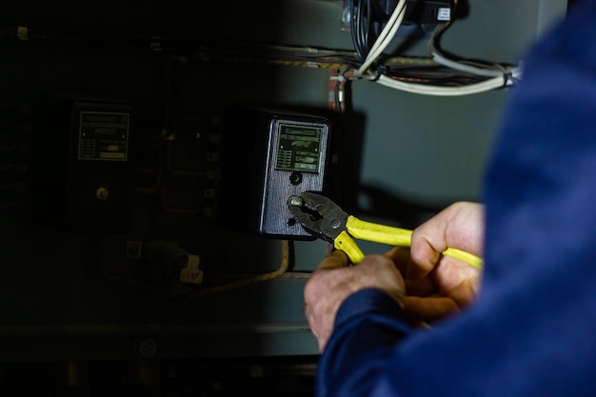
1. Kindly provide the distance between the wire cutter near (352, 228) and the spot at pixel (156, 127). [metres] Leave out the unit.
0.234
2. depth from camera for the wire cutter
[metres] Leave out the unit.
1.083
3. Could you estimate how far the spot at pixel (99, 322) is from the camera (metres)? Leave out the unit.
1.204
4. What depth would a depth sensor at the camera report for the spot at pixel (41, 47) (metres)? Leave out the unit.
1.159
5. distance the spot at pixel (1, 149) and the spot at pixel (99, 322)
[metres] Leave out the unit.
0.190
6. Say whether the spot at pixel (156, 127) is located less than 2 m from the camera that shot this.
Yes.
7. From the camera, how far is the spot at pixel (1, 149) (metres)? Leave out the unit.
1.158
